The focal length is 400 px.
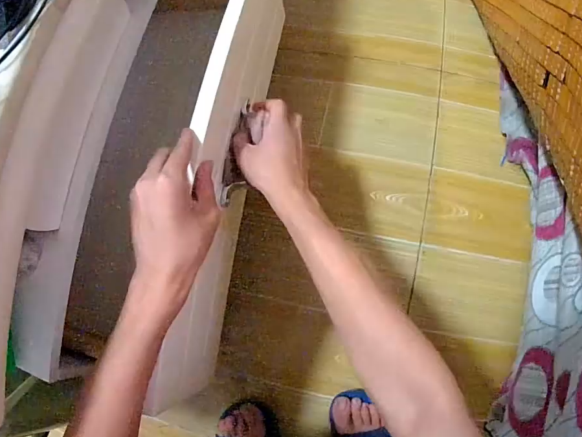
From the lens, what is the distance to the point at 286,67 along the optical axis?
748 mm

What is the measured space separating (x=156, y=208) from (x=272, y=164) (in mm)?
151

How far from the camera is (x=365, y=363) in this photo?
0.317 metres

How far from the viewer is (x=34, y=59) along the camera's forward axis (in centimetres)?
24.0

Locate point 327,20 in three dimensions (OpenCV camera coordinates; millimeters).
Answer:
(74, -406, 746)

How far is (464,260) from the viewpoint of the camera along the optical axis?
59.1 cm

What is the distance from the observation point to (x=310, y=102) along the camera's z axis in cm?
71.8

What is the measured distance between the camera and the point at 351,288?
13.53 inches

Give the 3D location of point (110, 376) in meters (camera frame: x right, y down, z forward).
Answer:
(-0.146, 0.128, 0.281)

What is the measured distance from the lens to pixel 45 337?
1.139 ft

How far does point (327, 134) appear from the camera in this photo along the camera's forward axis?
699 millimetres

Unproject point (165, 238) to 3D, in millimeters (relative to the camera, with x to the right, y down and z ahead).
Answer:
(-100, 17, 308)

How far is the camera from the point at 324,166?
683 millimetres

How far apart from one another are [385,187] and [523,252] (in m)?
0.258

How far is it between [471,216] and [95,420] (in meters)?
0.586
